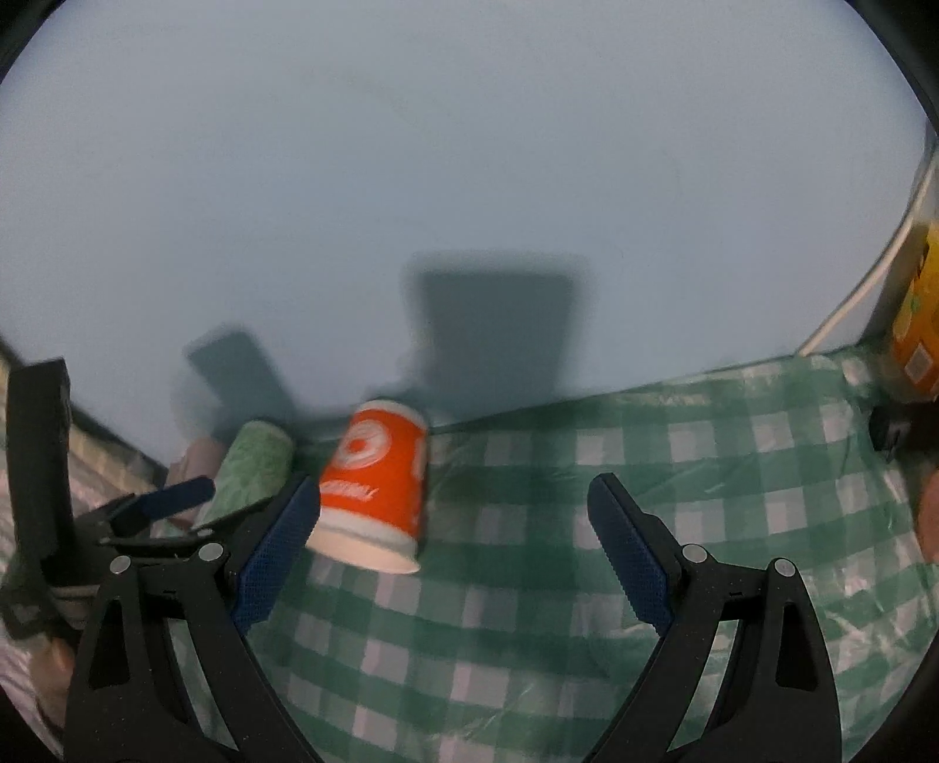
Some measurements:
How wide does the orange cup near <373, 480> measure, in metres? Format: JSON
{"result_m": 0.067}
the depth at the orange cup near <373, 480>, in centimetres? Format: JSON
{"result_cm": 21.0}
